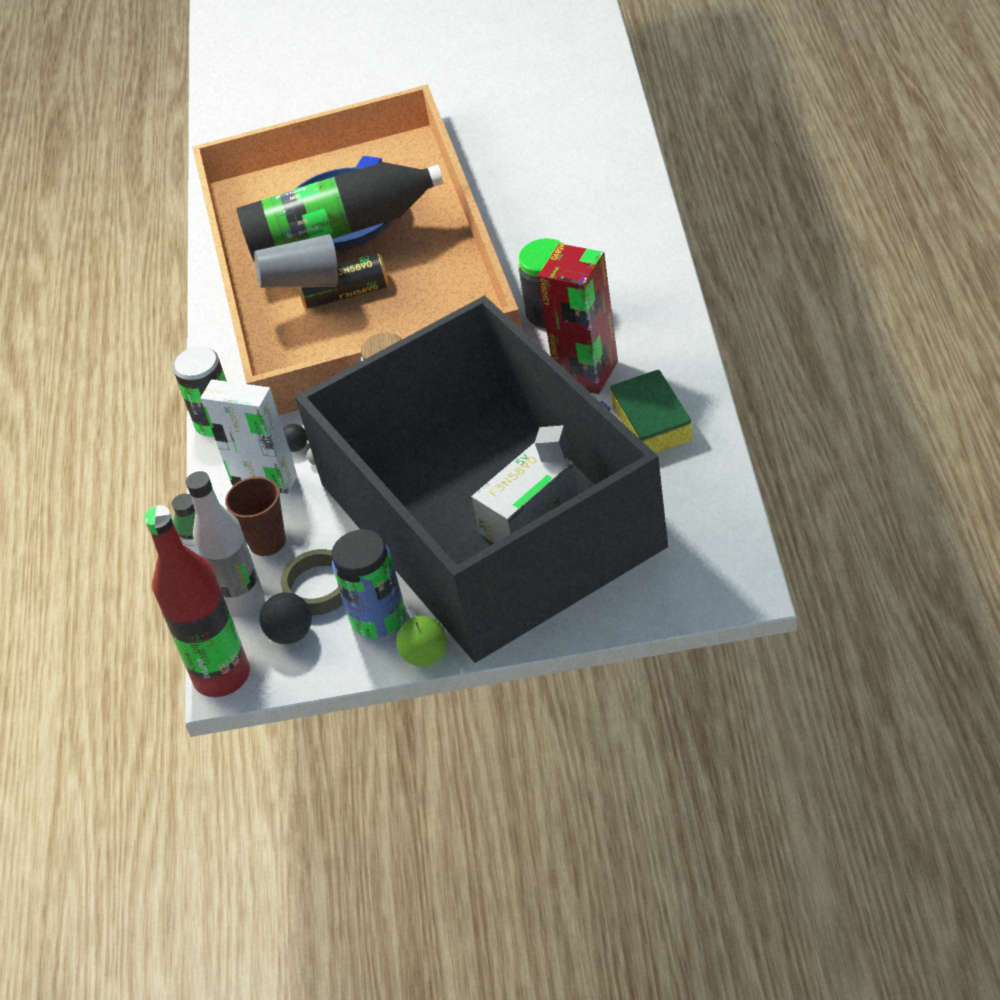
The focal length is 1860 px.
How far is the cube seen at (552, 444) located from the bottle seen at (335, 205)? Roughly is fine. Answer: Looks like 0.6 metres.
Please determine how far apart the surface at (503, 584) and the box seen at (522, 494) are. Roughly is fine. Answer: About 0.2 metres.
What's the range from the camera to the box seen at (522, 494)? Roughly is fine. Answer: Maybe 2.4 metres.
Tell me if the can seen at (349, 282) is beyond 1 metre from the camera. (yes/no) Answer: yes
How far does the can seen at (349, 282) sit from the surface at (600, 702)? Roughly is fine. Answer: I'd say 0.8 metres.
